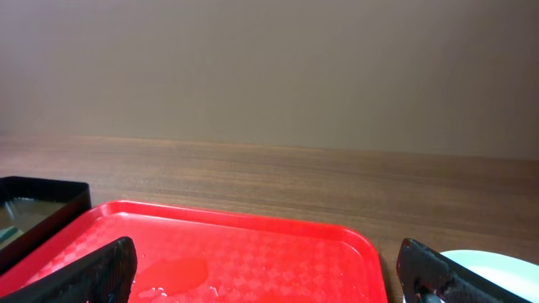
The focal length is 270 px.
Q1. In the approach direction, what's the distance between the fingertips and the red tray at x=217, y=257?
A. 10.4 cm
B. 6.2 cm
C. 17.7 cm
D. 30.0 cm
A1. C

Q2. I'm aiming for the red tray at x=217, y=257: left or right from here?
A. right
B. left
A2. B

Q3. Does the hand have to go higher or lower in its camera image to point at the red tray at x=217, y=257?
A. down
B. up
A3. A

